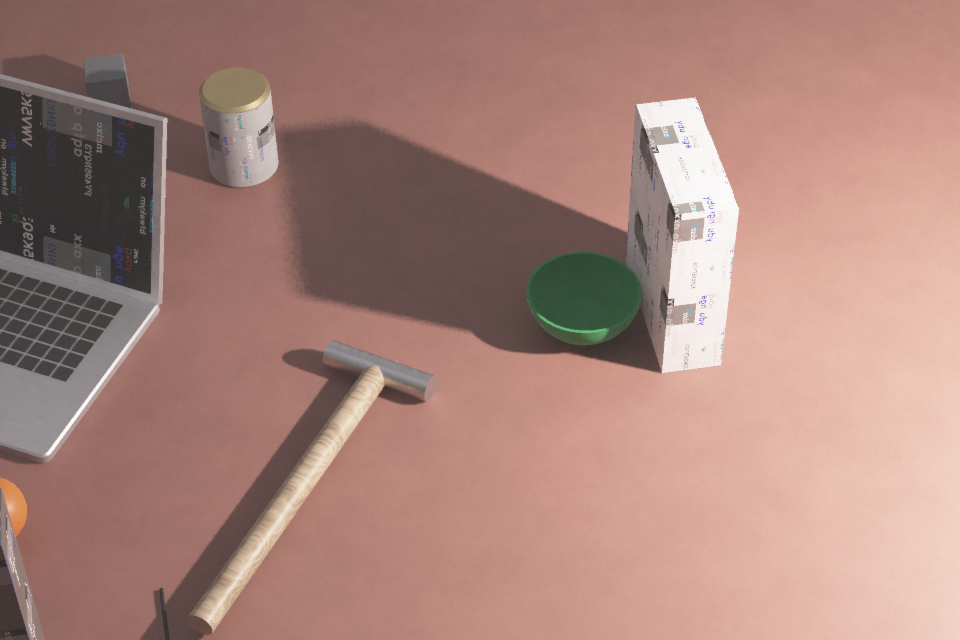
Would you say the cube at (107,79) sits under 400 centimetres away from the camera? Answer yes or no. Answer: Yes.
what is distance between the can at (239,127) and the box at (680,233)
Round it. Spell it out. Answer: Fifty-two centimetres.
What's the distance from my viewpoint to the surface at (641,63)? Round it. Spell it out. Answer: Two hundred twenty-two centimetres.
Tell me which of the surface at (275,505) and the can at (239,127) is more distant from the lens. Answer: The can at (239,127).
So how far away from us is the hammer at (309,470) in this picture? Round it. Spell it out. Answer: One hundred seventy-seven centimetres.
